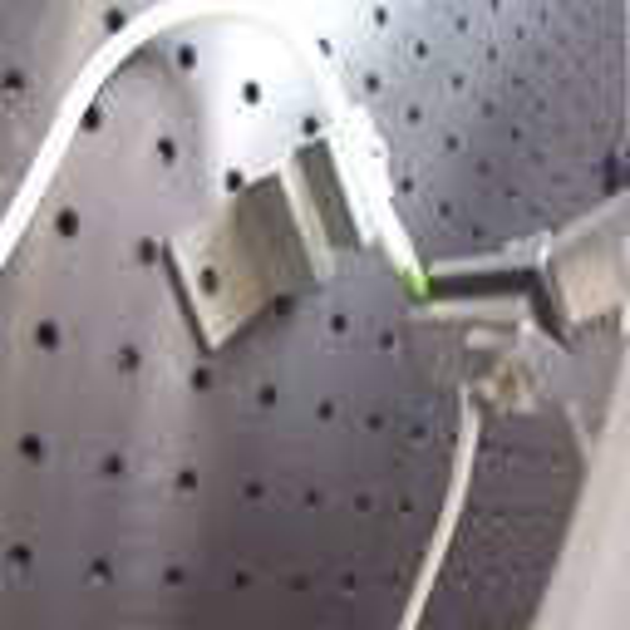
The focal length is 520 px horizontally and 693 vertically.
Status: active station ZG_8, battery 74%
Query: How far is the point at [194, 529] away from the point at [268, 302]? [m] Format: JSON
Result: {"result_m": 0.061}
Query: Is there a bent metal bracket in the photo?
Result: Yes, there is.
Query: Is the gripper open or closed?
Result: The gripper looks closed or nearly closed, with its jaws close together.
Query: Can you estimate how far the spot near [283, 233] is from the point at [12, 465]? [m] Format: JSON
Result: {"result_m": 0.093}
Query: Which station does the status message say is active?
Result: Station ZG_8
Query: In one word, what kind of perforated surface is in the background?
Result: Pegboard
